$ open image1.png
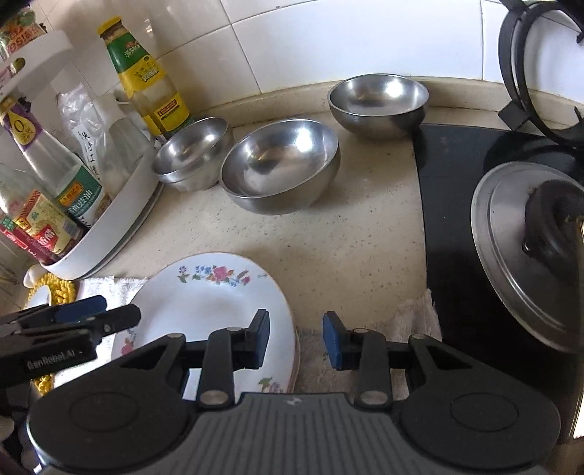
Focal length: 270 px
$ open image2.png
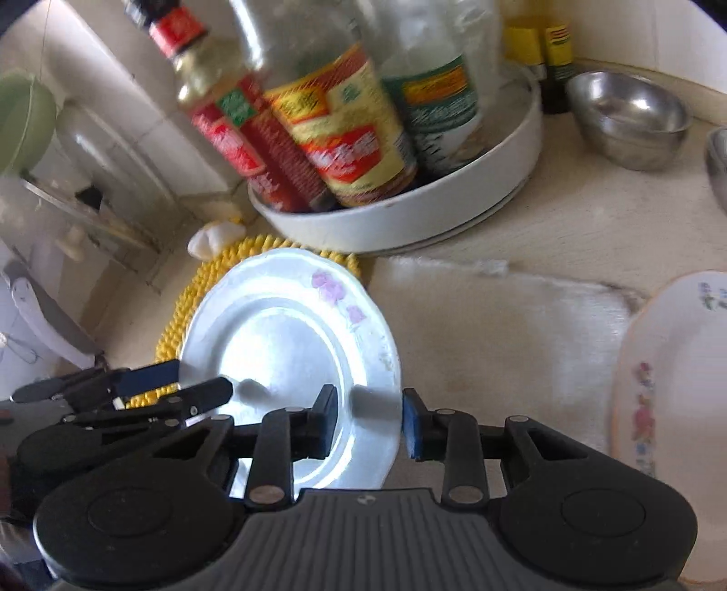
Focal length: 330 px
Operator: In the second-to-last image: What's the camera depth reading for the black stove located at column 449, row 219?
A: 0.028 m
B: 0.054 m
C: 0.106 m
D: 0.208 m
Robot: D
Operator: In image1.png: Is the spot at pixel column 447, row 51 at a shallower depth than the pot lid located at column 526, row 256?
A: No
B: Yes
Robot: A
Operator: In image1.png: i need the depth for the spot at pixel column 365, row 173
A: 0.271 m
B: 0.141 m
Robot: A
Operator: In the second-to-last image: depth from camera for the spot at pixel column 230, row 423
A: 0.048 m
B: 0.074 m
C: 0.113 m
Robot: A
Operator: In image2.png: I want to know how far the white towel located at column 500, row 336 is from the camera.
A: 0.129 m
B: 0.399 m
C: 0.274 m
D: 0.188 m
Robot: D
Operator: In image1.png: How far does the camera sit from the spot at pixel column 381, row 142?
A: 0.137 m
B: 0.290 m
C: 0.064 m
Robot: B
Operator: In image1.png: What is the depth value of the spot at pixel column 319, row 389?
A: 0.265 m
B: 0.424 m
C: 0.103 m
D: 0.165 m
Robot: D
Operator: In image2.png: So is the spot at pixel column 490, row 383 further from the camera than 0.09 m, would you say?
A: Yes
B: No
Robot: A
